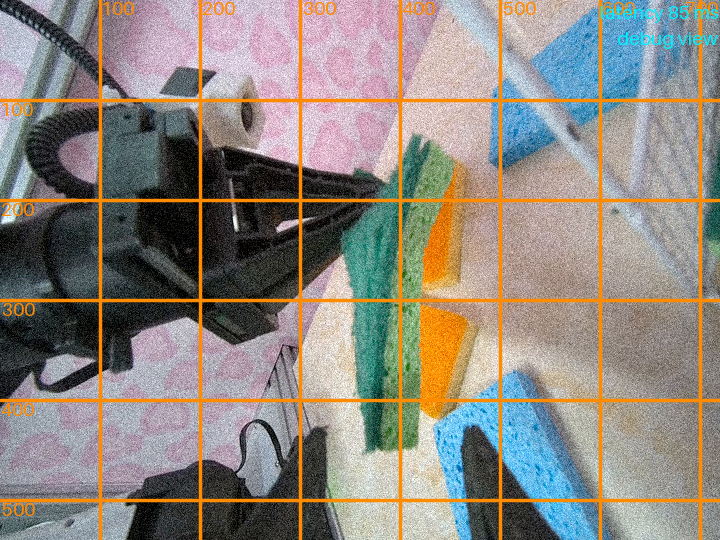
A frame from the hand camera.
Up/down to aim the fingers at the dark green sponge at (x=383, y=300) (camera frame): up
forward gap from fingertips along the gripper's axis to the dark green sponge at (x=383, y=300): 3 centimeters
